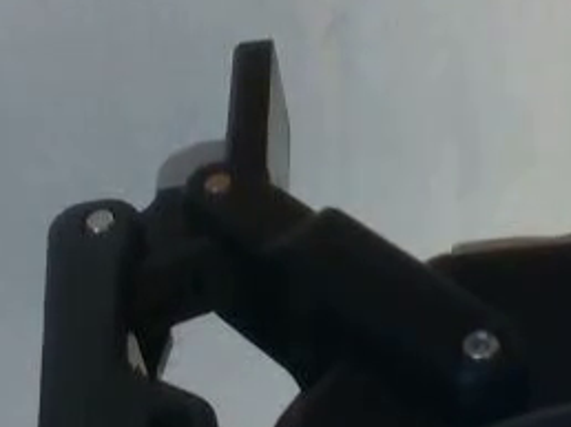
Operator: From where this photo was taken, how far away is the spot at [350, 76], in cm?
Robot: About 46.7 centimeters from the camera.
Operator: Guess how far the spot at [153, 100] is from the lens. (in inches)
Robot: Estimated at 18.9 inches.
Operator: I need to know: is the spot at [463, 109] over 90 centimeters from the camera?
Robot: No.
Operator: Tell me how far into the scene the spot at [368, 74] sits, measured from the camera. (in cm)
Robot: That's 46.6 centimeters.
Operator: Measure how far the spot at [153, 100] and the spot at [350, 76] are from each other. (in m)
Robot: Around 0.071 meters, point to point.
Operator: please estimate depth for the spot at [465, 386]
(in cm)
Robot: Estimated at 13.4 centimeters.
